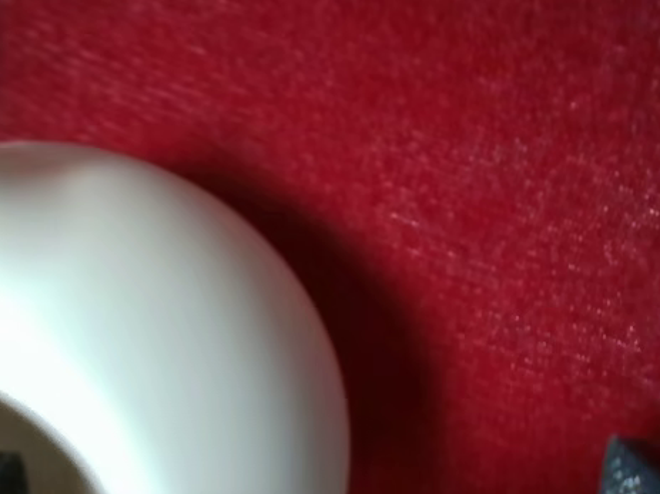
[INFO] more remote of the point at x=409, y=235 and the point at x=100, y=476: the point at x=409, y=235
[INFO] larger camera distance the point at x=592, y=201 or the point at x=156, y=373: the point at x=592, y=201
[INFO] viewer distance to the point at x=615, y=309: 0.14 m
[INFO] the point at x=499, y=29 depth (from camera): 0.13 m
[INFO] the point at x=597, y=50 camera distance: 0.13 m
